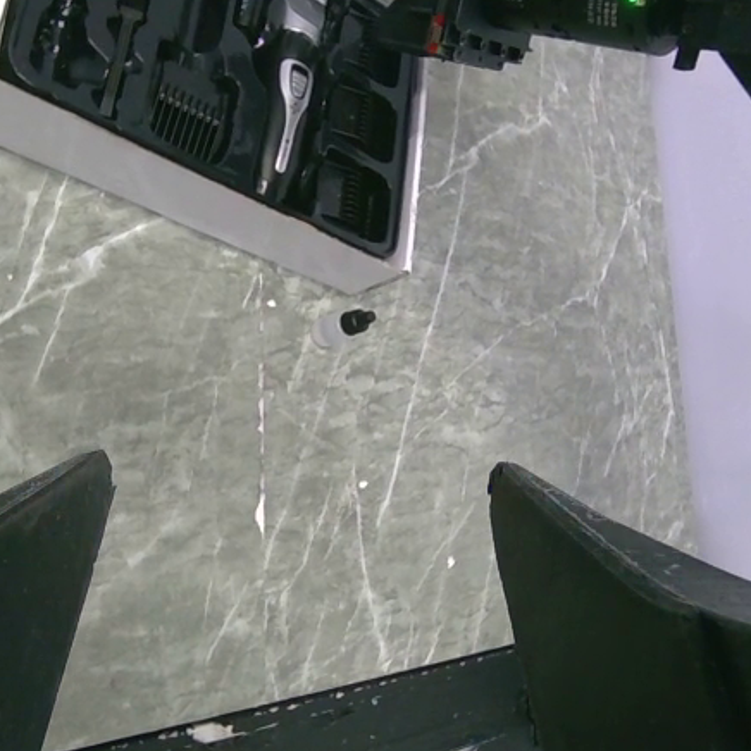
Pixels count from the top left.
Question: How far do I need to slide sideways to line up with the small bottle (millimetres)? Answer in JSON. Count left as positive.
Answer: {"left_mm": -9}

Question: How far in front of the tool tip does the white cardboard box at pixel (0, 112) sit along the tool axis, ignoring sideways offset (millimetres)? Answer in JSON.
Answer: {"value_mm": 229}

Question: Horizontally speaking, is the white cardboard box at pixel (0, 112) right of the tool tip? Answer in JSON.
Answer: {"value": false}

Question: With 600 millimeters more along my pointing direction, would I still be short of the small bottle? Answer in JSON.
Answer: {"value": false}

